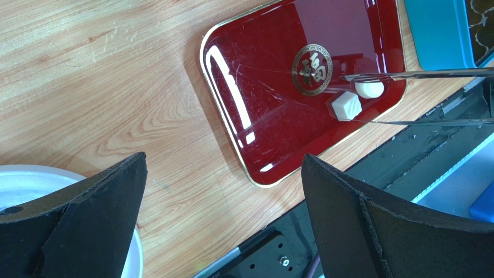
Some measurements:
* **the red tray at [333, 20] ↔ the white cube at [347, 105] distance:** 94 mm
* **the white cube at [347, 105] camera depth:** 307 mm
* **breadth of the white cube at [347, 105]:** 29 mm
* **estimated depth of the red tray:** 297 mm
